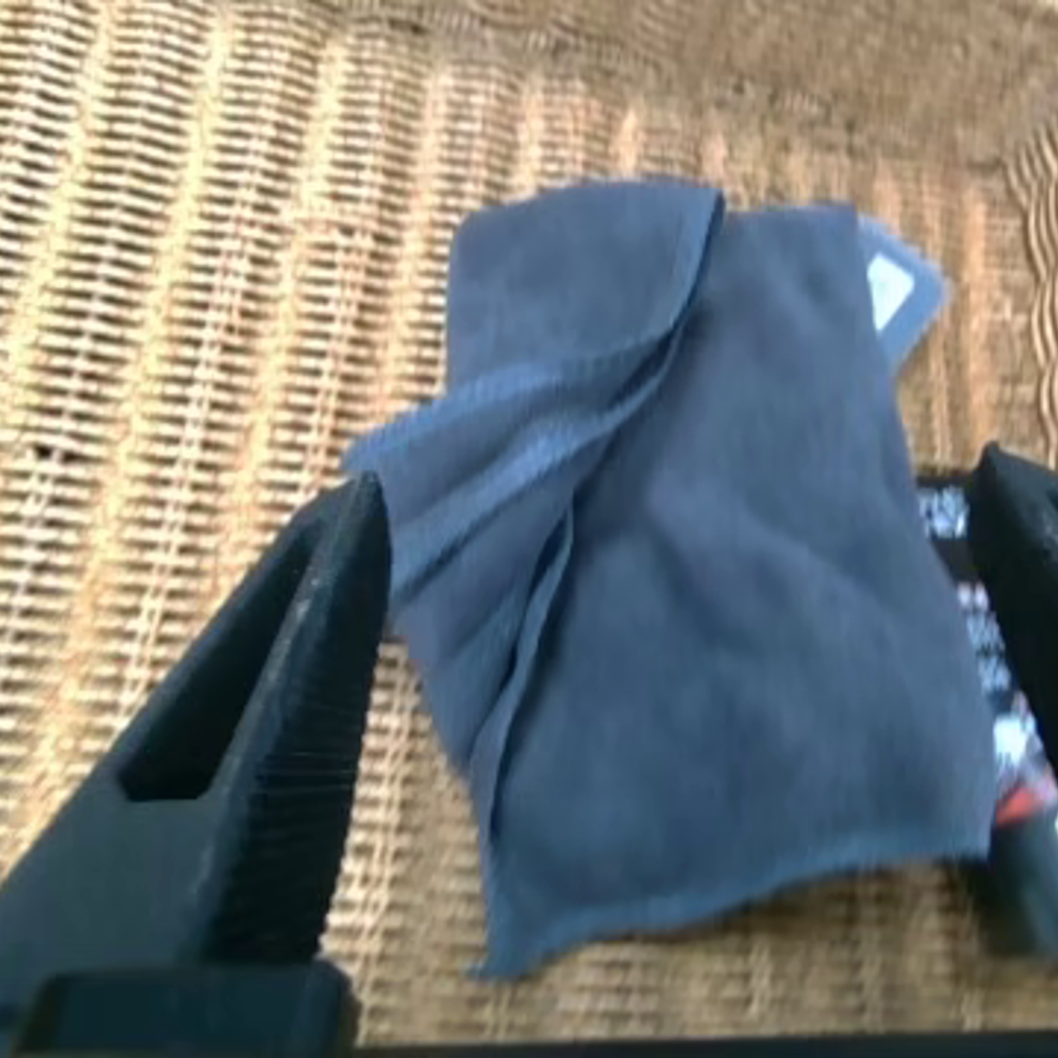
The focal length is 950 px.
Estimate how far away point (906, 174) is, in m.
0.31
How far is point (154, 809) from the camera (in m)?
0.07
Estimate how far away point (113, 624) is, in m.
0.21
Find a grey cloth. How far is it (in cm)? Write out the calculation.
Location: (674, 612)
Opposite edges: (563, 193), (750, 897)
Size in pixels = sqrt((750 - 563)**2 + (897 - 193)**2) = 728 px
Actual size ~ 16.3 cm
Distance from the camera = focal length * actual size / size in pixels = 950 * 16.3 / 728 = 21.3 cm
